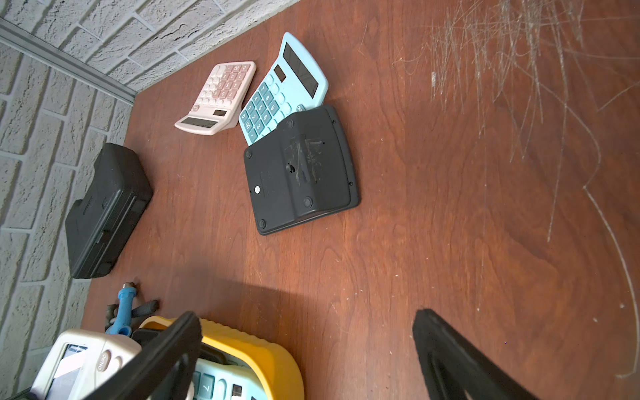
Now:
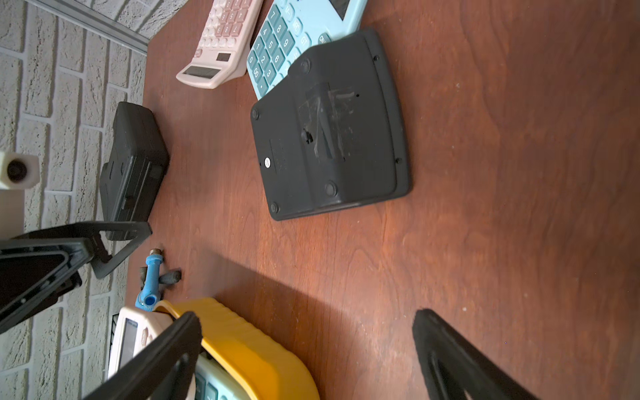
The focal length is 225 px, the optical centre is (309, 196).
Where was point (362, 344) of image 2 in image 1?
[333, 320]
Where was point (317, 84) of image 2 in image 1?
[297, 135]
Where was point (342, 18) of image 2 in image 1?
[312, 97]
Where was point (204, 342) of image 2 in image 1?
[206, 339]
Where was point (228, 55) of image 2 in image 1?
[224, 112]
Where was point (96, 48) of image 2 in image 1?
[83, 95]
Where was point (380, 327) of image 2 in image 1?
[345, 302]
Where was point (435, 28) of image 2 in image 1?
[367, 107]
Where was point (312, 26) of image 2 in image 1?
[292, 99]
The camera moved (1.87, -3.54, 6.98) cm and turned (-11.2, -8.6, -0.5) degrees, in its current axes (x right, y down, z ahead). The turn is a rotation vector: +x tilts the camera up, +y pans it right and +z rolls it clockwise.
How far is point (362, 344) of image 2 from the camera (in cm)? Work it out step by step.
In image 1: (333, 320)
Lens distortion: small, but non-square pixels can throw off triangulation
Estimated depth ≈ 17.7 cm
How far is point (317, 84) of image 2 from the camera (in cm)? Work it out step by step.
In image 1: (297, 135)
Lens distortion: small, but non-square pixels can throw off triangulation
Estimated depth ≈ 16.6 cm
